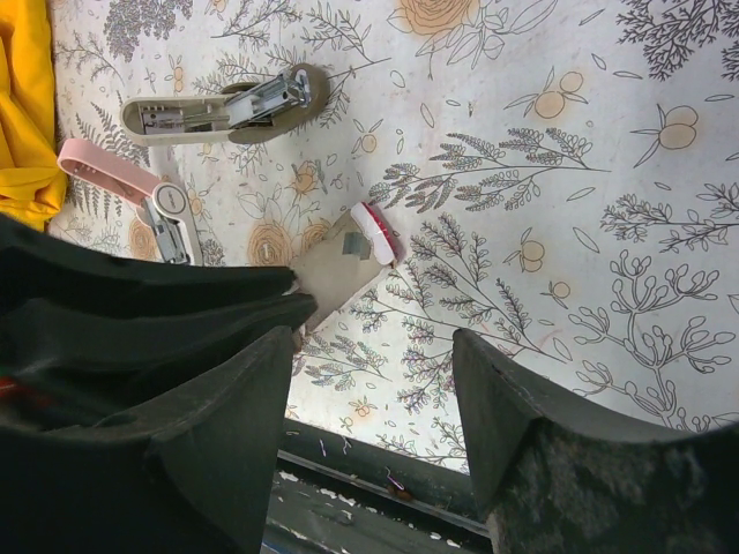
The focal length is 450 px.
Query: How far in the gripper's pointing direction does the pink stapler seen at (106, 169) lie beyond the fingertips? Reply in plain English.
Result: The approach-axis offset between the TCP and the pink stapler seen at (106, 169) is 154 mm.
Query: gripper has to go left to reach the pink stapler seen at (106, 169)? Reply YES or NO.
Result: YES
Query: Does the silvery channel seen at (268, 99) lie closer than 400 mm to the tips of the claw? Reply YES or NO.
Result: YES
